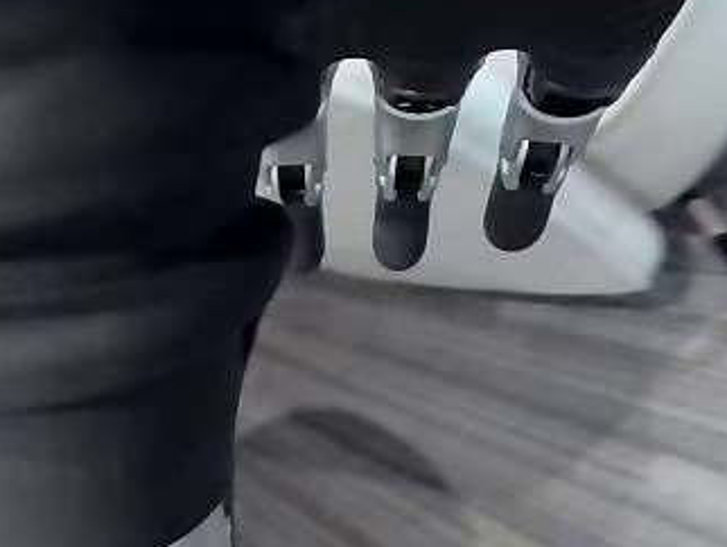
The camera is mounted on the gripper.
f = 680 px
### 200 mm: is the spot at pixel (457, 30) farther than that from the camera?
no

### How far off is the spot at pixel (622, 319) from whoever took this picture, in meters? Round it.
0.69 m

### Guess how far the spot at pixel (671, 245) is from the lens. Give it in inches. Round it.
27 in

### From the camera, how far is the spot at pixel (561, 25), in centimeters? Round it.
9 cm

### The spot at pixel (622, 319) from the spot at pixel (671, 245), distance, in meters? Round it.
0.08 m

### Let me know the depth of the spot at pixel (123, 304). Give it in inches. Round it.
2 in

